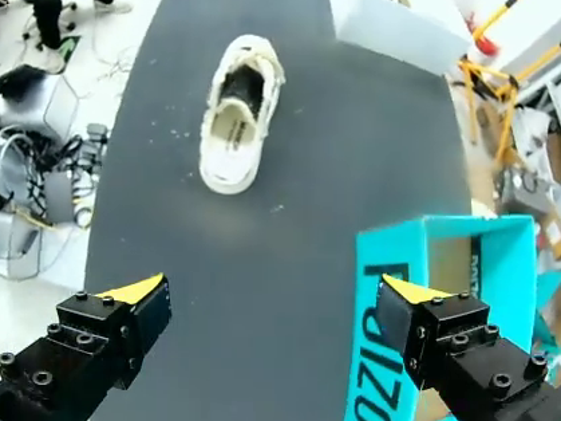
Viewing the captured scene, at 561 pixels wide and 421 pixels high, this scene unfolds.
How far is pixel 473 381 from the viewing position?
4.4 cm

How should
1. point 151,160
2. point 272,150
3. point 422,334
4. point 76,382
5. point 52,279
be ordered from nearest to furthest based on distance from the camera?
point 76,382 < point 422,334 < point 151,160 < point 272,150 < point 52,279

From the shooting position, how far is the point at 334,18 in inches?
19.90

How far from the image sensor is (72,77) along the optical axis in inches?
41.11

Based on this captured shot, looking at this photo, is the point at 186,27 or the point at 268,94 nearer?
the point at 268,94

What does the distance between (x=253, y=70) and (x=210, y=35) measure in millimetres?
163

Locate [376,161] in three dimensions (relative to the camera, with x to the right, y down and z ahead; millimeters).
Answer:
(165, -81, 460)

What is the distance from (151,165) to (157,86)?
0.138m

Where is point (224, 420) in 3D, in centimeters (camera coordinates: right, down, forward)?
(-7.9, 30.8, 32.3)

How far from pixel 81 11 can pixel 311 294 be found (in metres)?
1.988

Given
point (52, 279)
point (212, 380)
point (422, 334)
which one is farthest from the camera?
point (52, 279)

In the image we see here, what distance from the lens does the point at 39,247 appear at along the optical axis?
31.48 inches

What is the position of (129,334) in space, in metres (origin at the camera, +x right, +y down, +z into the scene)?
(-0.049, 0.042, 0.078)

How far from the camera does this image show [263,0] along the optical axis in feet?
1.571

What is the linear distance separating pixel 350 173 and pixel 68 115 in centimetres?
113.8

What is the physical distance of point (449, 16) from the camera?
0.475 m

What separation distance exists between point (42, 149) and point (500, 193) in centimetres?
242.9

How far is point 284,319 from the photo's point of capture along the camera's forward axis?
14.76 inches

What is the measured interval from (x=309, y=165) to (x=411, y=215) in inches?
7.96

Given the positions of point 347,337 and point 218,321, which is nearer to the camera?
point 218,321

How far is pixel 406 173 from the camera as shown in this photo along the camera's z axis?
1.547 feet

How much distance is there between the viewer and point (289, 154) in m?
0.423

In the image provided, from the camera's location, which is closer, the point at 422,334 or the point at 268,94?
the point at 422,334
